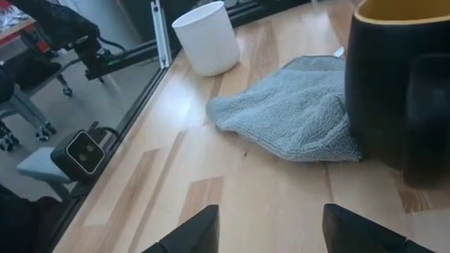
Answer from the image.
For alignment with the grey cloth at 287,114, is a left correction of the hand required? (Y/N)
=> N
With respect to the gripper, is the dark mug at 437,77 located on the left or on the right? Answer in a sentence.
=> In the photo, the dark mug at 437,77 is found to the right of the gripper.
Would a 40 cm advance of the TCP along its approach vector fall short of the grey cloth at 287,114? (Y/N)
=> N
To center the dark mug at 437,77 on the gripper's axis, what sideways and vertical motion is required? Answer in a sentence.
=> It's 79 mm to the right and 46 mm up in the gripper's frame.
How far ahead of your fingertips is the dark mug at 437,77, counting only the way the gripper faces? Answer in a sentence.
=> The approach-axis offset between the TCP and the dark mug at 437,77 is 45 mm.
